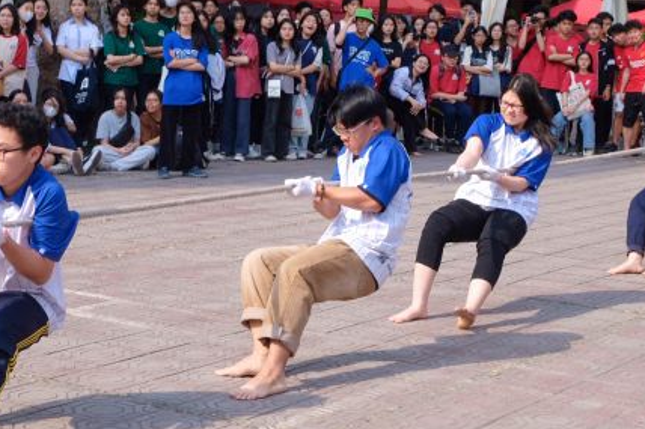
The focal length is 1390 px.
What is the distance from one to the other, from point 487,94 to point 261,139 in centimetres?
369

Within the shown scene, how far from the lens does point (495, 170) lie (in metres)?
7.98

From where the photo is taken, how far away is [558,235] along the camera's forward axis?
11.6 meters

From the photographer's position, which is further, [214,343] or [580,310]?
[580,310]

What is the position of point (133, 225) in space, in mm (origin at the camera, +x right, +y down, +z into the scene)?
(-1509, 86, 11048)

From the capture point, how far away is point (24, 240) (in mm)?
5391

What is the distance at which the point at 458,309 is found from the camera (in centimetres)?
794

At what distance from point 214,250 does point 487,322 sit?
104 inches

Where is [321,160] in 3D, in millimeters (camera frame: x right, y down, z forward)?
(-10, -663, 17013)

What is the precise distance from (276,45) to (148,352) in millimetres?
9848

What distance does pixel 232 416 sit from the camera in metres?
5.91

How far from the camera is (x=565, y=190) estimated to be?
591 inches

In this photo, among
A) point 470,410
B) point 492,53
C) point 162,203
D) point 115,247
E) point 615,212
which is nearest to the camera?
point 470,410

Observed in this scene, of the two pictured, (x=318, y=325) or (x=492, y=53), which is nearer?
(x=318, y=325)

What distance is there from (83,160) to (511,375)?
27.0 feet

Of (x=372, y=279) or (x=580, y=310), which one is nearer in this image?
(x=372, y=279)

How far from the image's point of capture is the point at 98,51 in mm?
14809

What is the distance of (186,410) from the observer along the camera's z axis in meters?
5.96

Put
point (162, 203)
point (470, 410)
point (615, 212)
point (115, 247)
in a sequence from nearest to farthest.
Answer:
point (470, 410), point (162, 203), point (115, 247), point (615, 212)

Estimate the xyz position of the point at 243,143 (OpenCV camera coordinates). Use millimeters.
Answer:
(-928, -831, 16300)

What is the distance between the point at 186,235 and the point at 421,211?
2.83 meters

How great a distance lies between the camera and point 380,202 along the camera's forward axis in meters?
6.73

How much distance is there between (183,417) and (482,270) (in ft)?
8.33
